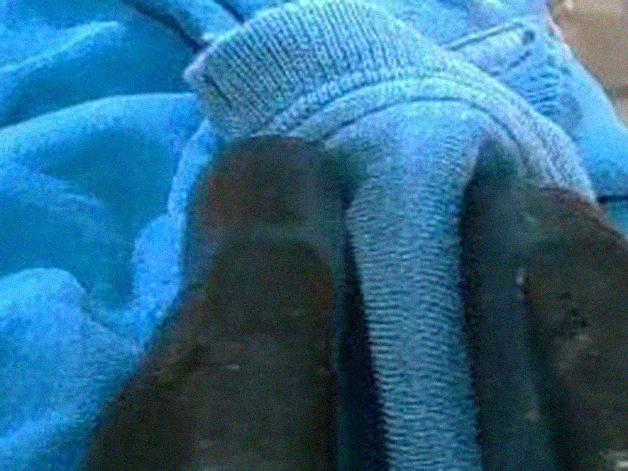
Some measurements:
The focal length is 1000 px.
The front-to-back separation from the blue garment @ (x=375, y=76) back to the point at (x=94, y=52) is 6.0 cm.
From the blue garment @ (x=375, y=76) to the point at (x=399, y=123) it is 0.8 cm.
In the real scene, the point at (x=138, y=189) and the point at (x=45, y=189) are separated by 1.3 cm, point to point.
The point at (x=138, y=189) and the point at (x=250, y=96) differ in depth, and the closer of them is the point at (x=250, y=96).
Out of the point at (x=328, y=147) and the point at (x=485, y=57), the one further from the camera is the point at (x=485, y=57).
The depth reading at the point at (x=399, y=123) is 9.5 cm.
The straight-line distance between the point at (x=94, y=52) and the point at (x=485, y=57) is 6.3 cm.
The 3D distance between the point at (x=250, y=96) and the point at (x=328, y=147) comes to 1.2 cm.
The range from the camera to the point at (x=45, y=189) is 14.1 cm.
